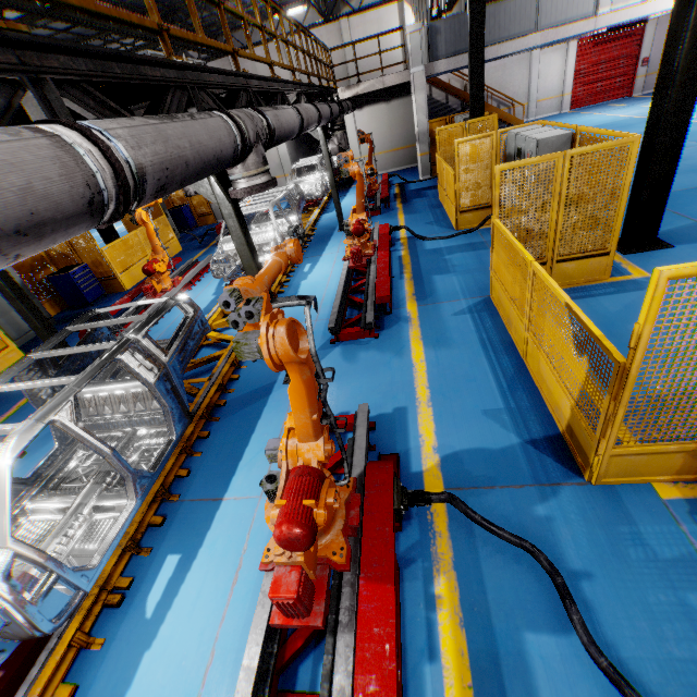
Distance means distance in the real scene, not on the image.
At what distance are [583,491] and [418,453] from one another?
5.34ft

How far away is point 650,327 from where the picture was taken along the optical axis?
237cm

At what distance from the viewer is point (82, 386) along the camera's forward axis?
346 cm

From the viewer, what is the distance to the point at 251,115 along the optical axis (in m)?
3.87

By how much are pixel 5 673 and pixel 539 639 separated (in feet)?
13.9

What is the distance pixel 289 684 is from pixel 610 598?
8.39 ft

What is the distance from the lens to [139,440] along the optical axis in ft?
15.6

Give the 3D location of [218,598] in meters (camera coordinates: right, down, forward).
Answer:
(-1.23, 2.36, 3.29)

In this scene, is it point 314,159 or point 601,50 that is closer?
point 314,159

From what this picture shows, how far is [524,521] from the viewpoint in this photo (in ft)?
10.7

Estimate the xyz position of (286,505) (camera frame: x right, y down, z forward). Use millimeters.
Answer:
(-446, 1140, 2525)

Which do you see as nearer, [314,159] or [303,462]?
[303,462]

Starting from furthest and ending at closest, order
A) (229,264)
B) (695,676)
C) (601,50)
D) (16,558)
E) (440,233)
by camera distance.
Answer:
1. (601,50)
2. (440,233)
3. (229,264)
4. (16,558)
5. (695,676)

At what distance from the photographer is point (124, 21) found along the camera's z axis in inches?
114

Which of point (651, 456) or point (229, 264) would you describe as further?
point (229, 264)

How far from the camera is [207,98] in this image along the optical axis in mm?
4023

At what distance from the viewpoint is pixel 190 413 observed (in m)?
5.10

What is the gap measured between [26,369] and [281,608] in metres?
4.22

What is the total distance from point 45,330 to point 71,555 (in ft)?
12.5

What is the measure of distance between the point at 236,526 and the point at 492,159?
31.7 feet

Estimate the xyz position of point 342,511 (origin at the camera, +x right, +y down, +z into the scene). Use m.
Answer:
(-0.06, 1.51, 3.22)

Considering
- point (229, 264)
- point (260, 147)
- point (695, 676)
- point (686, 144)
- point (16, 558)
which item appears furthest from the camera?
point (686, 144)

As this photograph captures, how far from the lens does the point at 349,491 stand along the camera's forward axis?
132 inches
